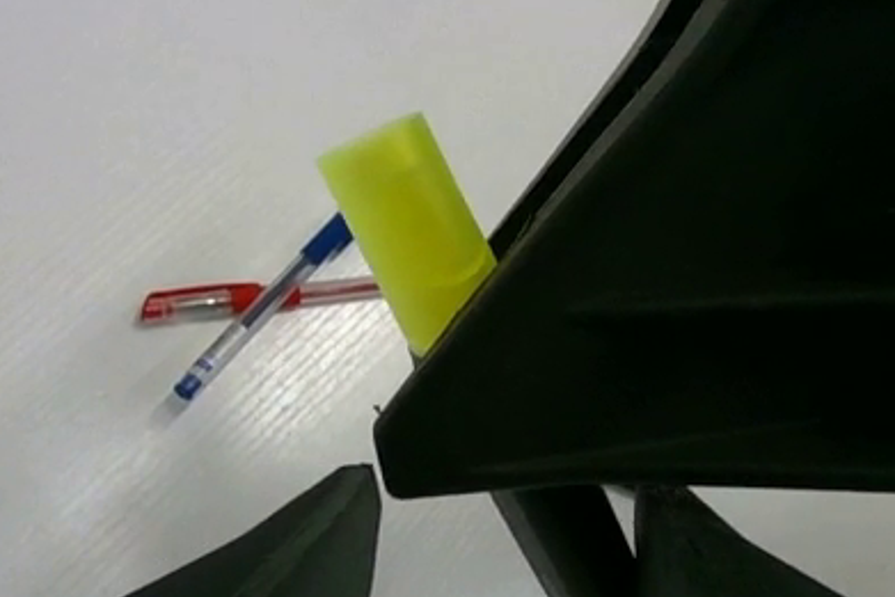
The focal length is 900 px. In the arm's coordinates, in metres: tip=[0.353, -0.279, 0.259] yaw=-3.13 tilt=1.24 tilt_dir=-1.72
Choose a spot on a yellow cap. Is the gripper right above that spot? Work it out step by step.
Yellow cap: pixel (408, 227)
Spot straight below the gripper: (496, 487)
Gap right in the image ≈ -0.026 m
Gap up in the image ≈ 0.027 m
Image right, in the arm's axes = (cos(yaw), sin(yaw)) = (cos(-3.13), sin(-3.13)) = (-1.000, -0.012)
Image up, in the arm's axes = (-sin(yaw), cos(yaw)) = (0.012, -1.000)
Move = gap right × image right + gap up × image up = -0.026 × (-1.000, -0.012) + 0.027 × (0.012, -1.000) = (0.026, -0.027) m
New position = tip + move = (0.353, -0.279) + (0.026, -0.027) = (0.379, -0.306) m
Length of the move = √(0.026² + (-0.027)²) = 0.037 m
Lined up (within 0.02 m)? 0.037 ≥ 0.02, so no
